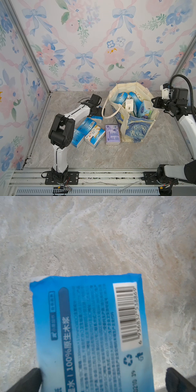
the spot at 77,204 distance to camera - 0.174 metres
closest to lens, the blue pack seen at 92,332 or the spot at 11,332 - the blue pack seen at 92,332
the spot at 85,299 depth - 0.090 metres
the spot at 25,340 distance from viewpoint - 0.153 metres
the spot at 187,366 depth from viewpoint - 0.161 metres
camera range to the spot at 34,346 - 0.153 metres
